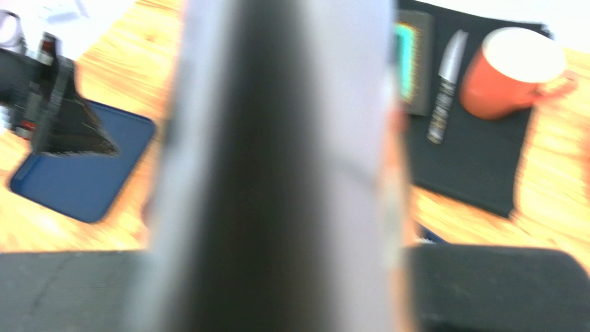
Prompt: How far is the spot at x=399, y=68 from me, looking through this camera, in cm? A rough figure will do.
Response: 48 cm from the camera.

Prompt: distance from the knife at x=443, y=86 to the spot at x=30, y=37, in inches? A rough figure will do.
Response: approx 21 in

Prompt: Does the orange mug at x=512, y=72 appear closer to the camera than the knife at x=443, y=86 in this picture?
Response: yes

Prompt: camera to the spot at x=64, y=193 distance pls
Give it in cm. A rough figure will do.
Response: Looks like 46 cm.

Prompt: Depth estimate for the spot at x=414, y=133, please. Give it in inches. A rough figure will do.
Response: About 17 in.

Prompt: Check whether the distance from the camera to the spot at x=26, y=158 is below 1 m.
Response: yes

